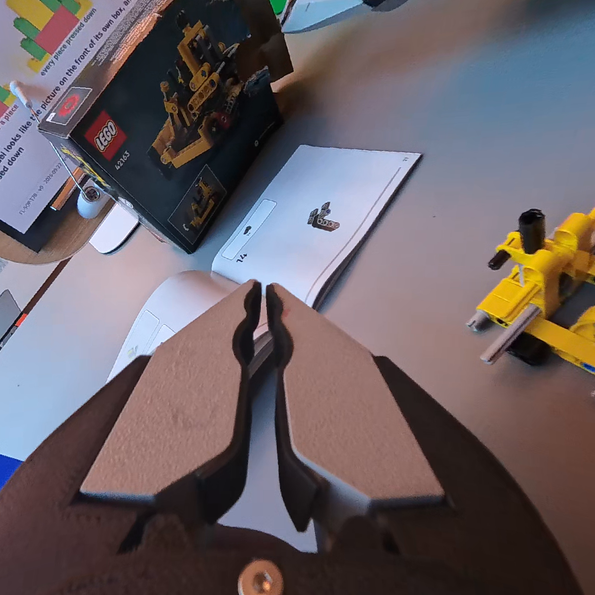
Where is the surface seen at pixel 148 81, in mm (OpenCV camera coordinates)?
(-93, -130, 232)

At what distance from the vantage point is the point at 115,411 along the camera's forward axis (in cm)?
7.5

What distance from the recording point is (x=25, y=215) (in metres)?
0.268

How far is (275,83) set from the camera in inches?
15.01

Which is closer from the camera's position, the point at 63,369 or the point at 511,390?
the point at 511,390

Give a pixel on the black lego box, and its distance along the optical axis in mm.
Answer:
[175, 113], 254 mm

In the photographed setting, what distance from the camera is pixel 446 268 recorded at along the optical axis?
0.195 metres

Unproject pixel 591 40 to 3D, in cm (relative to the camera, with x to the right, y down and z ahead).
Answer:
(15.3, -13.4, 22.6)

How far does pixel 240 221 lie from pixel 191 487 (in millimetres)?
253

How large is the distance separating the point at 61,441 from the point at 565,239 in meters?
0.160

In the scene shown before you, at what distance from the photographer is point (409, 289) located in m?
0.198

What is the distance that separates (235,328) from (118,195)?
0.632 ft

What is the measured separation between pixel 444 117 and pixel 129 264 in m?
0.278

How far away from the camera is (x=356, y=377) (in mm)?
89

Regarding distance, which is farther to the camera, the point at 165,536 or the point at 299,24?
the point at 299,24

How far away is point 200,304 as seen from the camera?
0.730 ft

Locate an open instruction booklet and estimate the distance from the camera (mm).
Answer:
(312, 221), 253 mm

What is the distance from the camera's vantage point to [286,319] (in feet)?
0.357

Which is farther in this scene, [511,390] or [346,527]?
[511,390]
